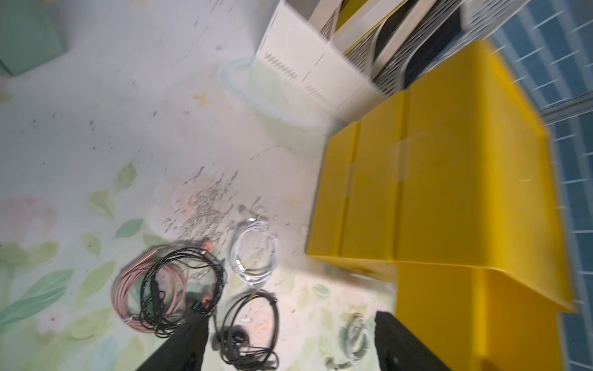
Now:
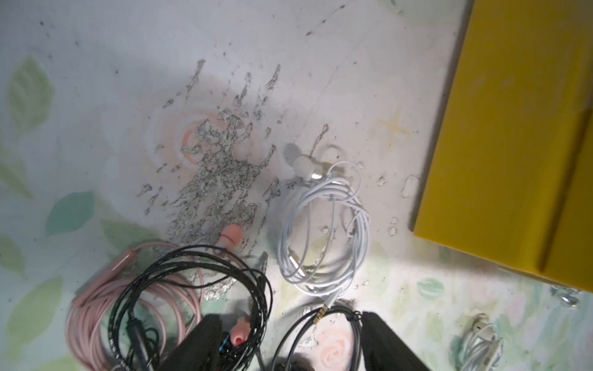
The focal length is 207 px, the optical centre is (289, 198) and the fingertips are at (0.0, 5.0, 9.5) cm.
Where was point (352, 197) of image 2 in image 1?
[270, 229]
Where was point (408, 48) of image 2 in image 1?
[298, 166]
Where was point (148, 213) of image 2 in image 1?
[166, 231]
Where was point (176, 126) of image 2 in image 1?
[187, 192]
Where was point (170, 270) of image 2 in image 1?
[176, 257]
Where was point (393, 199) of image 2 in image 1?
[294, 235]
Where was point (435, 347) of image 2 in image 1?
[329, 333]
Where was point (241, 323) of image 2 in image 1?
[207, 295]
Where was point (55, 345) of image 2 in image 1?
[103, 300]
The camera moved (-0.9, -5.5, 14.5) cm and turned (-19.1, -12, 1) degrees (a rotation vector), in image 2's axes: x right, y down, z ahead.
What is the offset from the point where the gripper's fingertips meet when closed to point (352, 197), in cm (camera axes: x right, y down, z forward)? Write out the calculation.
Match in image 1: (270, 229)
Lens distortion: small
Corrected for the turn = (270, 229) rotated by (19.1, 12, -1) degrees = (314, 159)
Disparity in x = 314 − 352 = -38 px
Pixels from centre = 314 − 289 = 25 px
Depth = (focal length × move right − pixels from centre × move ahead) ÷ disparity = (207 × (-0.9) − 25 × 14.5) ÷ (-38) = (-186.3 − 362.5) ÷ (-38) = -548.8 ÷ (-38) = 14.4 cm
Right of the camera = (x − centre x) × depth ÷ focal length = (352 − 289) × 14.4 ÷ 207 = 4.4 cm
Down from the camera = (y − centre y) × depth ÷ focal length = (197 − 198) × 14.4 ÷ 207 = -0.1 cm
From the fingertips = (right, down, depth) − fingertips = (4.4, -0.1, 14.4) − (0.0, 5.0, 9.5) = (4.4, -5.1, 4.9) cm
Between the fingers? no
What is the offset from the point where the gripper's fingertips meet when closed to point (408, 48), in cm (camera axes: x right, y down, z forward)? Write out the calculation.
Match in image 1: (298, 166)
Lens distortion: small
Corrected for the turn = (298, 166) rotated by (19.1, 12, -1) degrees = (345, 85)
Disparity in x = 345 − 408 = -63 px
Pixels from centre = 345 − 289 = 56 px
Depth = (focal length × move right − pixels from centre × move ahead) ÷ disparity = (207 × (-0.9) − 56 × 14.5) ÷ (-63) = (-186.3 − 812) ÷ (-63) = -998.3 ÷ (-63) = 15.8 cm
Right of the camera ≈ 9.1 cm
Down from the camera ≈ -10.8 cm
From the fingertips = (right, down, depth) − fingertips = (9.1, -10.8, 15.8) − (0.0, 5.0, 9.5) = (9.1, -15.8, 6.3) cm
Between the fingers? no
